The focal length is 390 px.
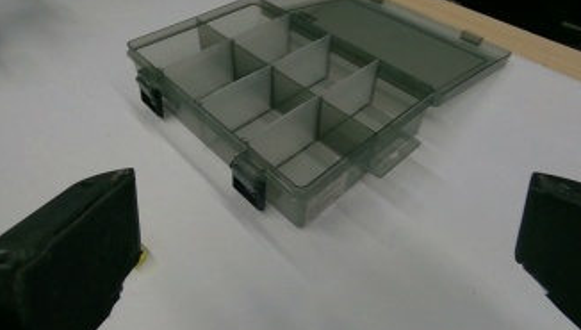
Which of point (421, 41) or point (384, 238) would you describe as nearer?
point (384, 238)

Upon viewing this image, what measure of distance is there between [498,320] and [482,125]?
0.153 metres

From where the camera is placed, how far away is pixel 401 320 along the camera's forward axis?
0.653 ft

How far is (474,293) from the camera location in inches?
8.22

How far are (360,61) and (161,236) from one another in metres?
0.193

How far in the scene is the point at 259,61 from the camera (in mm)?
285

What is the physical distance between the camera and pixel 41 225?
6.3 cm

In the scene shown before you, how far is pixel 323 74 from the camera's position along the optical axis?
0.331 m

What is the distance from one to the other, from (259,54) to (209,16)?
5.3cm

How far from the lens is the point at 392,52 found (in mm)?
359

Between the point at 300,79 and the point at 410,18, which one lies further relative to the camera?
the point at 410,18

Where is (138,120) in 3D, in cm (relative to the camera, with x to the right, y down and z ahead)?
(-11.9, -3.5, 30.0)

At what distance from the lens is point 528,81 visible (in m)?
0.335

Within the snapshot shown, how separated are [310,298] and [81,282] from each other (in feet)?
0.509

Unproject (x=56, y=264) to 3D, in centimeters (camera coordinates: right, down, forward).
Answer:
(-3.7, 1.6, 6.1)

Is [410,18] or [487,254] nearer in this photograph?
[487,254]

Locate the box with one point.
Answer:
[286, 106]

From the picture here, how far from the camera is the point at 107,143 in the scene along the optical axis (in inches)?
11.16
